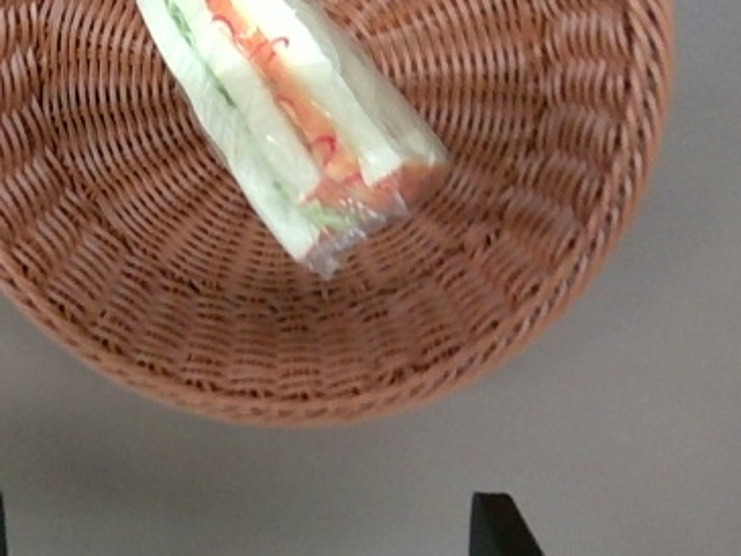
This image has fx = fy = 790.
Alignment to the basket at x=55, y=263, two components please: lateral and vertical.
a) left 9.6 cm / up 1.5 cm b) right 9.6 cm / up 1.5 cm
a) left 9.6 cm / up 1.5 cm
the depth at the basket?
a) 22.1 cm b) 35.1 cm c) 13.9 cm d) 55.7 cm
b) 35.1 cm
